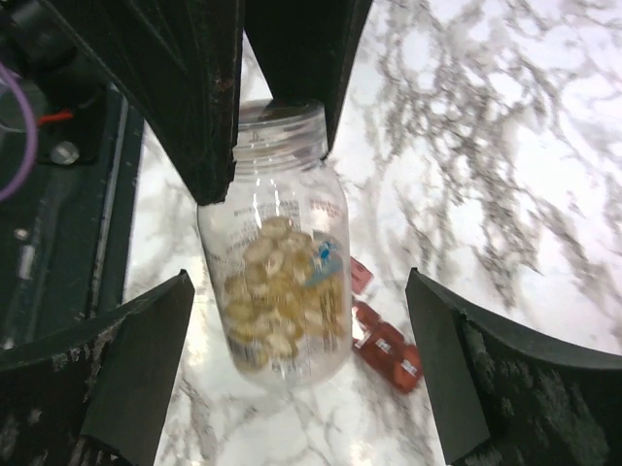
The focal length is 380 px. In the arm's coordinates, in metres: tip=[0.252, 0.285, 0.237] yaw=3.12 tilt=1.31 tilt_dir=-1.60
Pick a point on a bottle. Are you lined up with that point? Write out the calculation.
Bottle: at (275, 242)
Where the gripper would land if lowered straight down: (298, 285)
Error right in the image ≈ -0.005 m
Error up in the image ≈ -0.001 m
Image right, in the arm's axes = (cos(yaw), sin(yaw)) = (cos(3.12), sin(3.12)) = (-1.000, 0.022)
Image up, in the arm's axes = (-sin(yaw), cos(yaw)) = (-0.022, -1.000)
Move = error right × image right + error up × image up = -0.005 × (-1.000, 0.022) + (-0.001) × (-0.022, -1.000) = (0.005, 0.001) m
New position = tip + move = (0.252, 0.285) + (0.005, 0.001) = (0.257, 0.286) m
Length of the move = √(0.005² + 0.001²) = 0.005 m
Lined up (within 0.02 m)? 0.005 < 0.02, so yes
